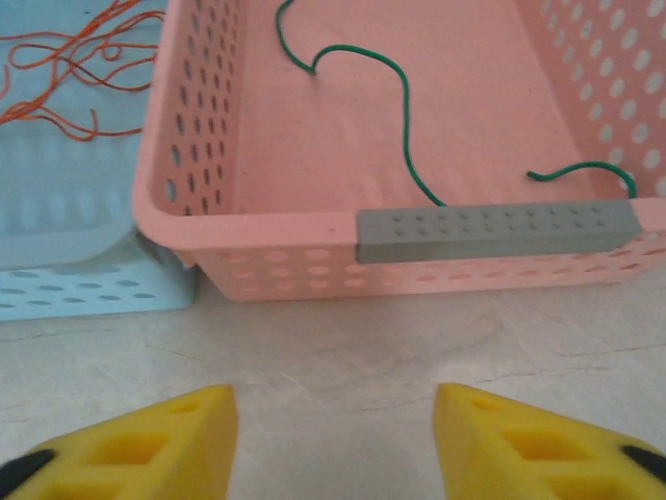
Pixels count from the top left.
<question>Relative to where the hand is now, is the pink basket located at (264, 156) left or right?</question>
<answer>left</answer>
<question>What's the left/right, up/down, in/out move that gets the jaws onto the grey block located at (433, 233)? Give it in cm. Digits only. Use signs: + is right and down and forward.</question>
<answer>[+2.7, -2.7, +3.5]</answer>
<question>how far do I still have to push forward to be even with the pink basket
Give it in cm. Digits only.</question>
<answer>16.0</answer>
